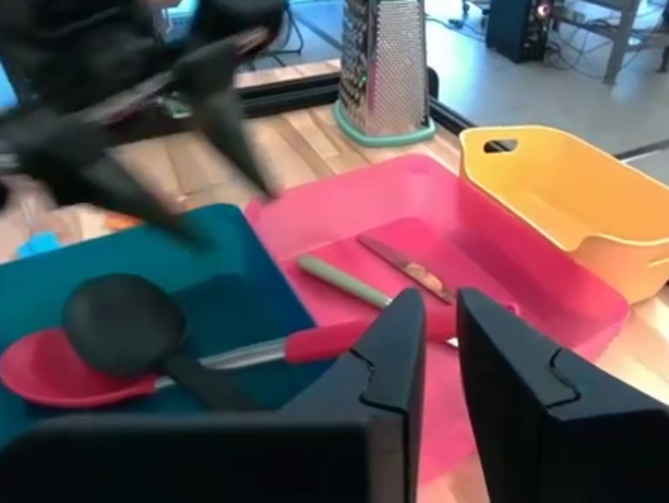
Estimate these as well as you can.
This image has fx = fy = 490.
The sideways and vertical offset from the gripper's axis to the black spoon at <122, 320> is 199 millimeters to the left and 117 millimeters down.
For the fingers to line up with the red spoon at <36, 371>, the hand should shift 245 millimeters to the left.
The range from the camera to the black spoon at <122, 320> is 326 millimeters.
